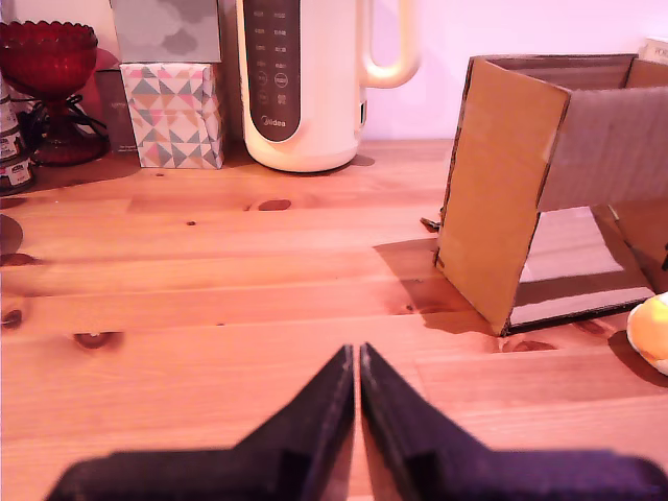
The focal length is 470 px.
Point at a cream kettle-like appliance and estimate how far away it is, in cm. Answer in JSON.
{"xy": [302, 85], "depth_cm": 53.1}
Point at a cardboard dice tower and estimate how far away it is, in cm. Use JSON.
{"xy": [522, 198], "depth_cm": 30.1}
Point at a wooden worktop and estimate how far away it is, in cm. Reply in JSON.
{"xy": [210, 282], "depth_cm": 39.2}
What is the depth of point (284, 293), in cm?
38.2
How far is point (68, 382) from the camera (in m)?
0.298
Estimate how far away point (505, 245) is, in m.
0.325
